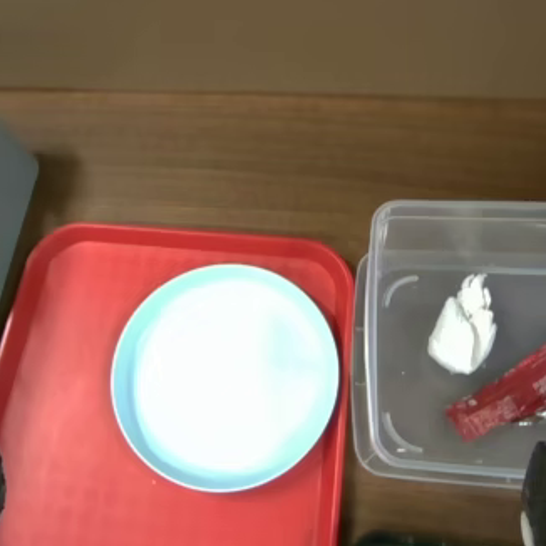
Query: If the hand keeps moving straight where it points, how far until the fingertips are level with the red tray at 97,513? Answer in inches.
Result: around 9.1 inches
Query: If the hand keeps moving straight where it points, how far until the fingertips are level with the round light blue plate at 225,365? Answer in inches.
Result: around 12.2 inches
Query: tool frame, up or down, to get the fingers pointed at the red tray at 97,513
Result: down
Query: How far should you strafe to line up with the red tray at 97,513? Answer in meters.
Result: left: 0.131 meters
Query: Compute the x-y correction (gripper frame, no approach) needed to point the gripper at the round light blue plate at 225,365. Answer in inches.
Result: left: 1.3 inches / down: 7.7 inches
